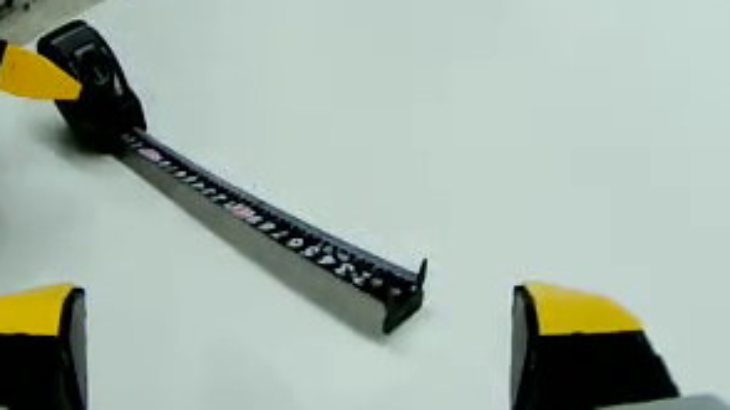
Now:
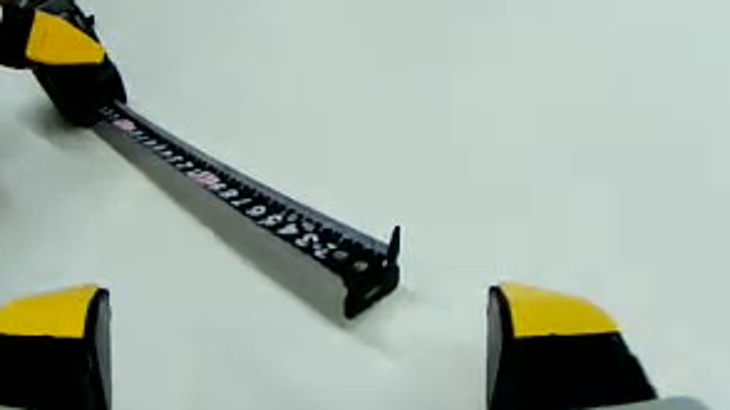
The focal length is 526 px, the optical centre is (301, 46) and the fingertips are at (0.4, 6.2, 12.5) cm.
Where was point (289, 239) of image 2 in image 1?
[328, 268]
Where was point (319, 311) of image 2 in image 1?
[356, 330]
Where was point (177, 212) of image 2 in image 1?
[209, 238]
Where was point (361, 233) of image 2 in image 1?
[392, 263]
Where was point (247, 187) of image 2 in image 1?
[282, 221]
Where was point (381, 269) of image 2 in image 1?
[410, 294]
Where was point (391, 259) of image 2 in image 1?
[418, 286]
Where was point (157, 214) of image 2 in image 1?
[187, 239]
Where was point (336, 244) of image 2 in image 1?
[370, 273]
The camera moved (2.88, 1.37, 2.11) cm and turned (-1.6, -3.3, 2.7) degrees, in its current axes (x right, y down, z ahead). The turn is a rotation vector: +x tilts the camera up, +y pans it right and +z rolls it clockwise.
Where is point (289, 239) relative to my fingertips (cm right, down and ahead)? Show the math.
In image 1: (328, 268)
Lens distortion: small
With the camera's turn undone = (328, 268) rotated by (1.6, 3.3, -2.7) degrees = (368, 250)
Shift in x = 368 − 289 = 79 px
Pixels from centre = 368 − 301 = 67 px
Depth = (focal length × move right − pixels from centre × move ahead) ÷ shift = (526 × 2.88 − 67 × 2.11) ÷ 79 = (1514.88 − 141.37) ÷ 79 = 1373.51 ÷ 79 = 17.4 cm
Right of the camera ≈ -0.4 cm
Down from the camera ≈ 6.7 cm
Offset = (right, down, depth) − fingertips = (-0.4, 6.7, 17.4) − (0.4, 6.2, 12.5) = (-0.8, 0.5, 4.9) cm
Between the fingers? no
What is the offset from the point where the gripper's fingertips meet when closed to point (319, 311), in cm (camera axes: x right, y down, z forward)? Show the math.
In image 1: (356, 330)
Lens distortion: too large to triangulate
Depth by eye ≈ 15.8 cm
Right of the camera ≈ 0.6 cm
Down from the camera ≈ 8.8 cm
Offset = (right, down, depth) − fingertips = (0.6, 8.8, 15.8) − (0.4, 6.2, 12.5) = (0.2, 2.6, 3.3) cm
Between the fingers? no
